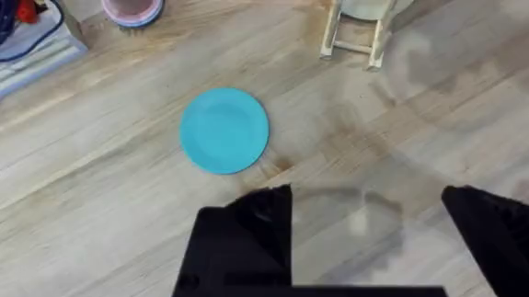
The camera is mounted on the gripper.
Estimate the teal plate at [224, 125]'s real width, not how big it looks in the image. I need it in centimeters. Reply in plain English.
The teal plate at [224, 125] measures 11.5 cm across.
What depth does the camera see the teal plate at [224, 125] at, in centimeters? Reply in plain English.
Relative to the camera, the teal plate at [224, 125] sits at a depth of 43.8 cm.
